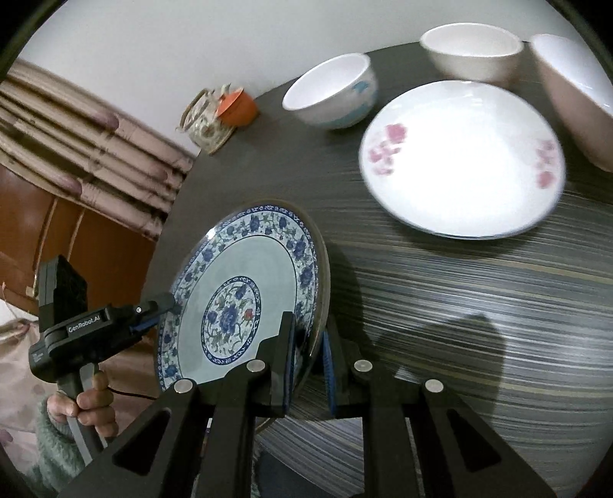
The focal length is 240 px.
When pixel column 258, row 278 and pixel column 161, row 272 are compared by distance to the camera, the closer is pixel column 258, row 278.
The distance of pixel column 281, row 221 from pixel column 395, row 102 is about 158mm.
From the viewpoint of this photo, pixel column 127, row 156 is 677mm away.
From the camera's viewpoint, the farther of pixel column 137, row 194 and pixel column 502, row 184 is pixel column 137, row 194.
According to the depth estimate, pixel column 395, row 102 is 172mm from the camera.
